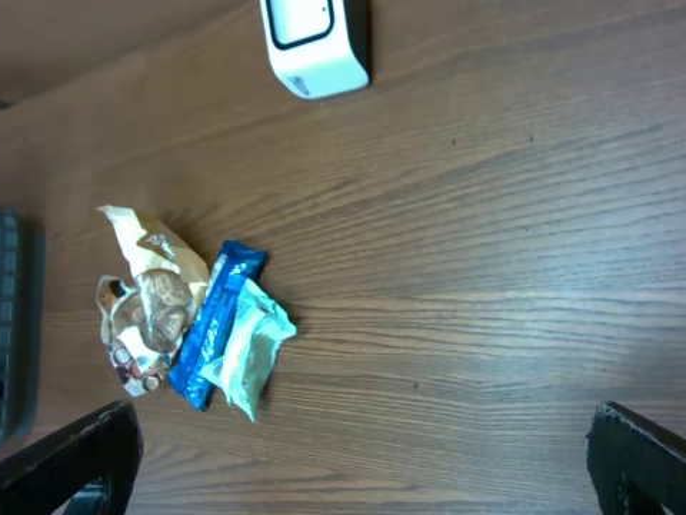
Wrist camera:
[request] On which side, left or right, of the fingers is the green packet?
[A] left [B] right
[reply] A
[request] Along the gripper's forward direction, how far do the fingertips have left to the green packet?
[A] 21.2 inches [B] 39.8 inches [C] 11.3 inches
[reply] C
